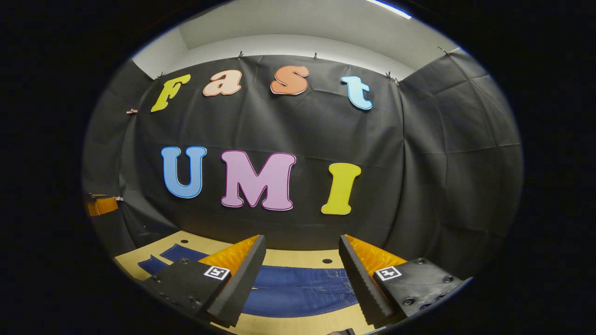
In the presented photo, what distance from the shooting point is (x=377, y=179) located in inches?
27.44

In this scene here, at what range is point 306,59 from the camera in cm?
64.5

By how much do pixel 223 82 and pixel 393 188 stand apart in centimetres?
116.5

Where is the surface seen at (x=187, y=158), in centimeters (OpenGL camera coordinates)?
(-57.6, 7.3, -61.5)

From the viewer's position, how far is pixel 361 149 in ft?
2.207

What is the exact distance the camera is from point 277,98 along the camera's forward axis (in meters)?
0.630

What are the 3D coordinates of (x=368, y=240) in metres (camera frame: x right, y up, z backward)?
(0.413, -0.466, -0.728)

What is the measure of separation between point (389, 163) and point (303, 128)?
492mm

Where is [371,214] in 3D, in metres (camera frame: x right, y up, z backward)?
(0.398, -0.270, -0.715)

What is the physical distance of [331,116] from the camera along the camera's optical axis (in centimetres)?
65.8

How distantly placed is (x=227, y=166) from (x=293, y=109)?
1.414 feet

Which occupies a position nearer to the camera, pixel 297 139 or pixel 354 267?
pixel 354 267

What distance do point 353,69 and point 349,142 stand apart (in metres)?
0.567

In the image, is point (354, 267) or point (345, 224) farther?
point (345, 224)

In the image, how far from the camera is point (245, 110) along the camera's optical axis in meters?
0.620

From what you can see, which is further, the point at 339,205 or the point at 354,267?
the point at 339,205

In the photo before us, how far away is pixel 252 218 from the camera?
2.244 feet

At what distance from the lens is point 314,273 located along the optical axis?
1.678ft

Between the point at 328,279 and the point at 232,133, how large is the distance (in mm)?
859

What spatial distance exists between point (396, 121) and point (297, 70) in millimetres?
650

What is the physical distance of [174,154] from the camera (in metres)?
0.586
